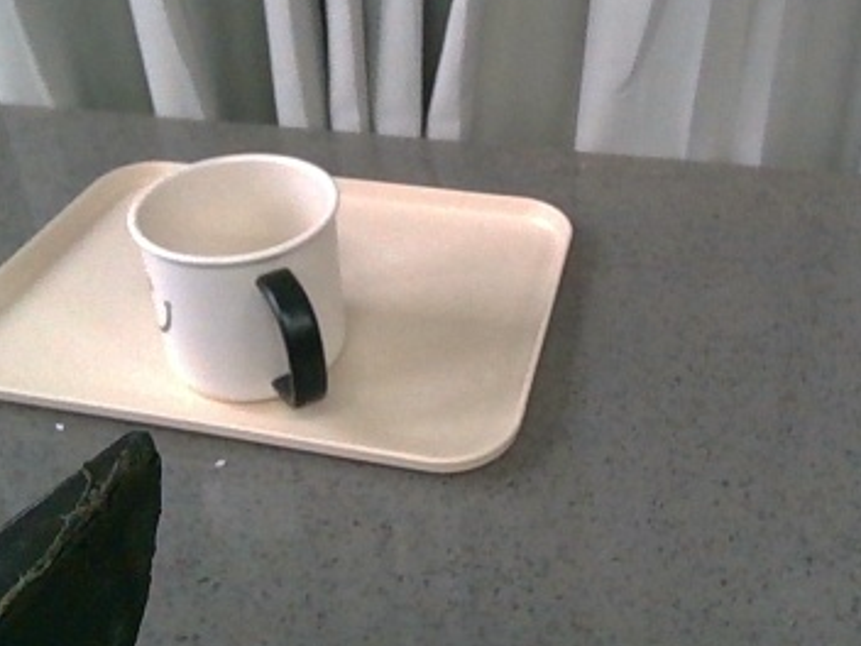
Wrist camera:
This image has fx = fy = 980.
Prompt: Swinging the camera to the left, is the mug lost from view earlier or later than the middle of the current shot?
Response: later

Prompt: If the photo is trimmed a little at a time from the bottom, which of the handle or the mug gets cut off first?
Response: the handle

